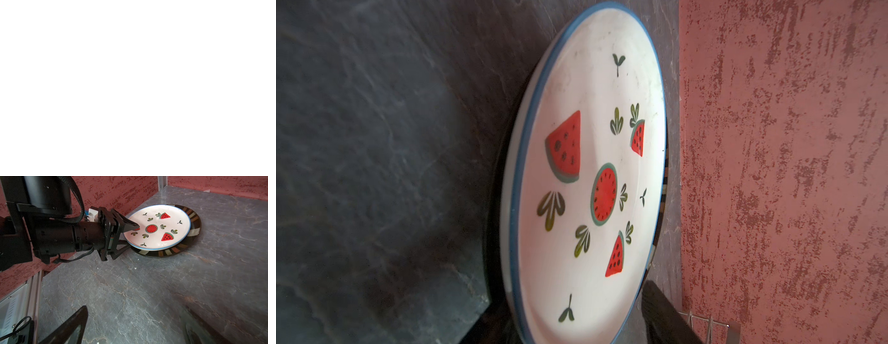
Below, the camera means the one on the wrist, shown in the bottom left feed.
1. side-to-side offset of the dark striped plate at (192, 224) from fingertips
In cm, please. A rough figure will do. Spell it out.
Right by eighteen centimetres.
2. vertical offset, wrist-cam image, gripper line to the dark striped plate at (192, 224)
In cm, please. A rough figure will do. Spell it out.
Up by five centimetres.
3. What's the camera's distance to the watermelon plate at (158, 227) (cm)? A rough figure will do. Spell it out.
Thirty-one centimetres.
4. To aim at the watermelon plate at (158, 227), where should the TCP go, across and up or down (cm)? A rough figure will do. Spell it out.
Right by nine centimetres, then up by three centimetres.
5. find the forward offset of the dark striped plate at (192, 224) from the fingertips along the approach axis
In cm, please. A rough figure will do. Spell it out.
Twenty-two centimetres.
